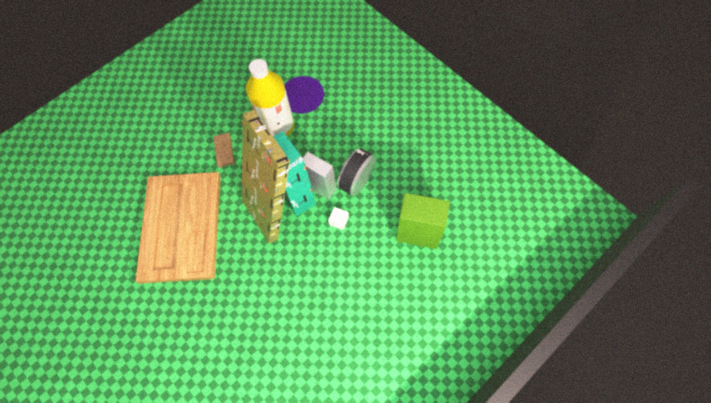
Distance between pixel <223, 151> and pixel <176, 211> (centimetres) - 14.7cm
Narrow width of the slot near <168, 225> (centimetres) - 4.0cm
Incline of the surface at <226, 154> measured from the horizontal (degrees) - 0°
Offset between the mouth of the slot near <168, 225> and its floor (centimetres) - 0.8cm
